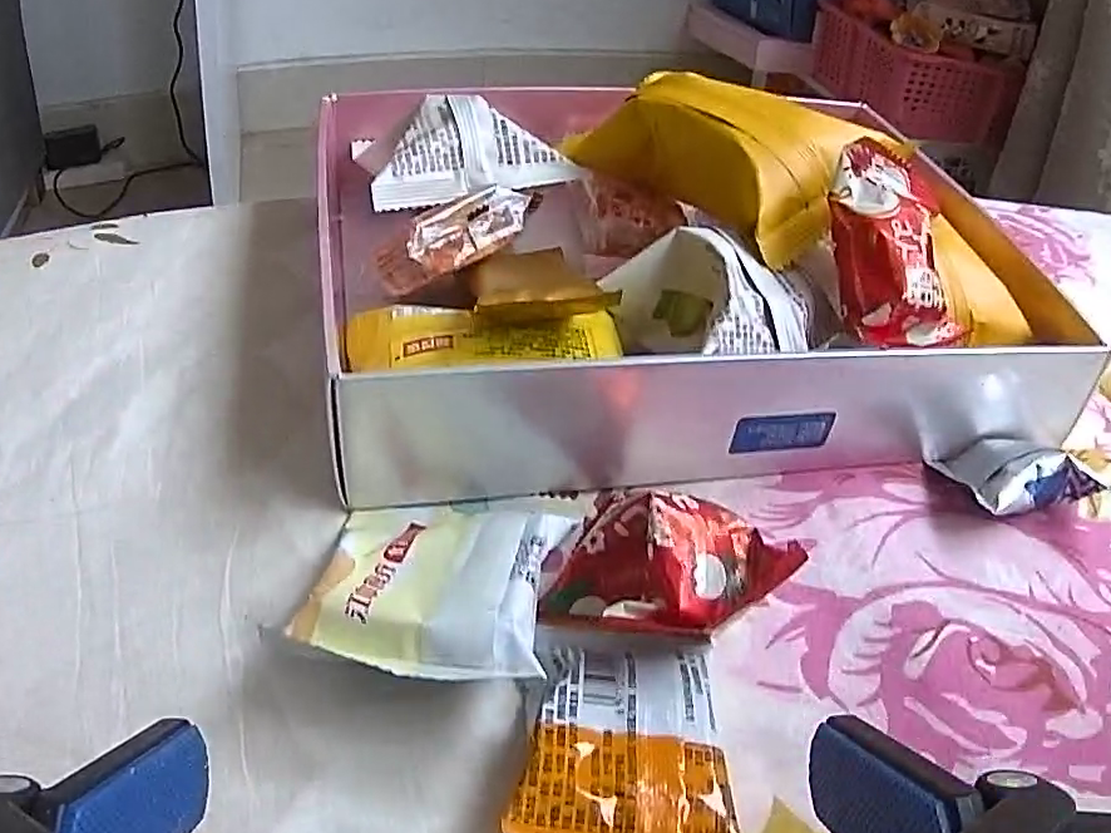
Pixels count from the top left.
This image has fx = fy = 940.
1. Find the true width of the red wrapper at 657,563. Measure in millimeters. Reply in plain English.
A grasp on the red wrapper at 657,563 requires a jaw opening of about 33 millimeters.
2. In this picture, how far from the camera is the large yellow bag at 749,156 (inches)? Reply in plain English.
The camera is separated from the large yellow bag at 749,156 by 10.8 inches.
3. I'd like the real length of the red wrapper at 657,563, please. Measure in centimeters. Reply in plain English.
At its longest, the red wrapper at 657,563 measures roughly 5.4 centimeters.
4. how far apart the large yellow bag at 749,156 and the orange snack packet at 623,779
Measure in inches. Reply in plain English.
Straight-line distance, the large yellow bag at 749,156 to the orange snack packet at 623,779: 7.7 inches.
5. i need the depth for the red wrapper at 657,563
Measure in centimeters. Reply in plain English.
The camera is separated from the red wrapper at 657,563 by 20.8 centimeters.
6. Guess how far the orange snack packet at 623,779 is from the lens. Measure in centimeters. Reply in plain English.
From the viewpoint of this photo, the orange snack packet at 623,779 is 18.7 centimeters away.
